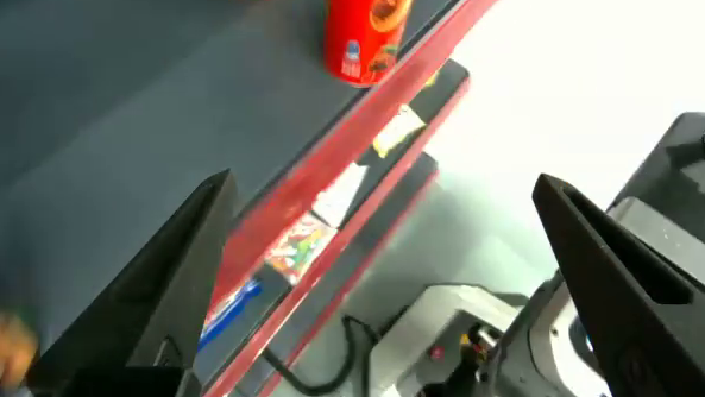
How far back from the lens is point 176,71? 13.5 in.
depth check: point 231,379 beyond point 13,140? Yes.
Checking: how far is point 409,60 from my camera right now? 14.2 in.
